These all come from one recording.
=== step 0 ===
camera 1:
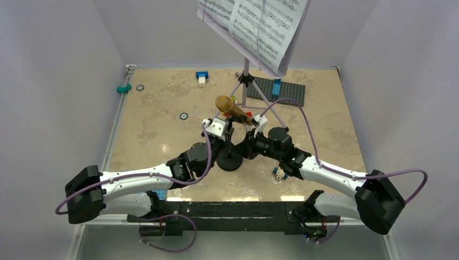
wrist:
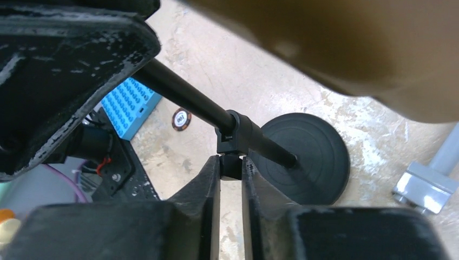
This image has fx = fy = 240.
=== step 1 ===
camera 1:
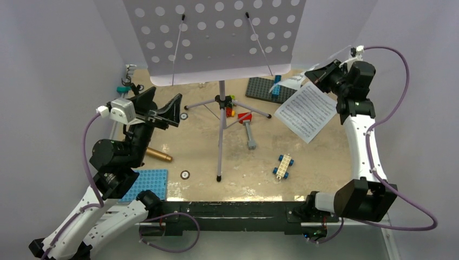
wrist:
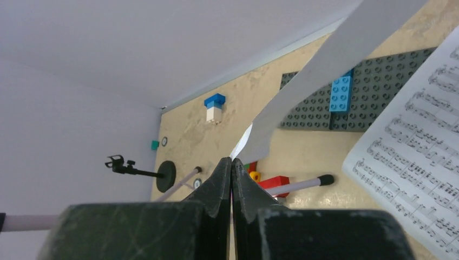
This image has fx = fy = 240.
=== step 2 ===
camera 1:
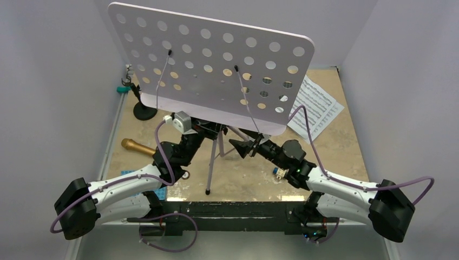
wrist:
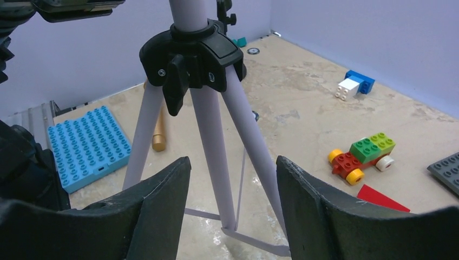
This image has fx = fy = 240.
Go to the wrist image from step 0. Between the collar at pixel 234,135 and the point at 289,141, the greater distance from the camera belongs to the point at 289,141.
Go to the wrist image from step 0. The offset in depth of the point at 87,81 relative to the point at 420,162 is -13.2 cm.
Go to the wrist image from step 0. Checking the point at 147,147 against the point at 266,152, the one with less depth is the point at 266,152.
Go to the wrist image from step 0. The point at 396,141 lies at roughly 22.3 cm from the camera.
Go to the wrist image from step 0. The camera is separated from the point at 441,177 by 17.5 cm.
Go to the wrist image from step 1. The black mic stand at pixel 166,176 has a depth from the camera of 82.4 cm.
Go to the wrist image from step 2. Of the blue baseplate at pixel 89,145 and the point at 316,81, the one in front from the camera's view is the blue baseplate at pixel 89,145.
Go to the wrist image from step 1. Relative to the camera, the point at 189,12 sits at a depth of 50.6 cm.
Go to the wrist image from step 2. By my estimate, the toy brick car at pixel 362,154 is 37.2 cm from the camera.
